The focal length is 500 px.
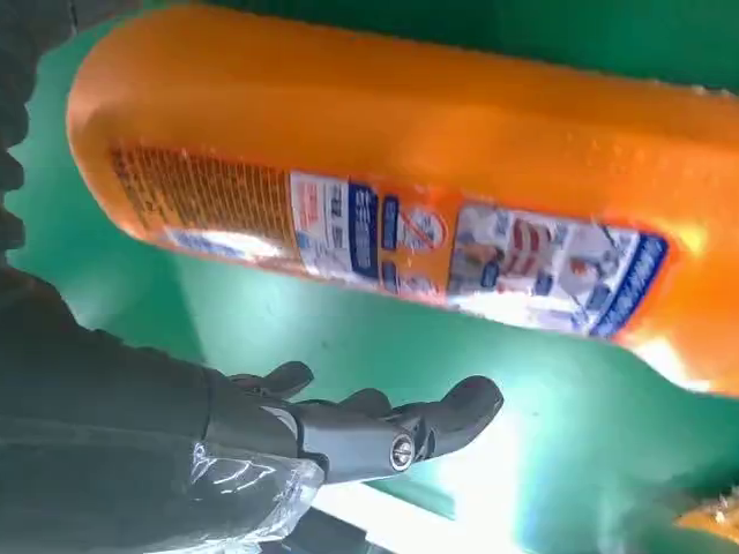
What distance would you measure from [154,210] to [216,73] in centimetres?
5.2

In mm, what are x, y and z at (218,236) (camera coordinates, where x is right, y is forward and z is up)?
(-50, 166, 14)

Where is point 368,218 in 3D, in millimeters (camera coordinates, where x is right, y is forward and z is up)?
(0, 141, 16)

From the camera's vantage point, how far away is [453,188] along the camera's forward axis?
129mm

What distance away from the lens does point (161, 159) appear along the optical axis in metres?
0.151

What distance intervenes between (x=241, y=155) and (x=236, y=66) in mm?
25

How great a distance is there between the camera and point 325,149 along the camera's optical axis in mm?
136

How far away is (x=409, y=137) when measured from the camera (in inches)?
5.15

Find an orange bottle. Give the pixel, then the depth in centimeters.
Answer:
(431,174), 13.0 centimeters

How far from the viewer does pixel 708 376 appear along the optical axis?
0.137m

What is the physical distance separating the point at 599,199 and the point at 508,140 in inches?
1.05

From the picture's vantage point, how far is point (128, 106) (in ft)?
0.486

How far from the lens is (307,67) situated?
5.46 inches

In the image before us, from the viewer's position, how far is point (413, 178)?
0.131 meters
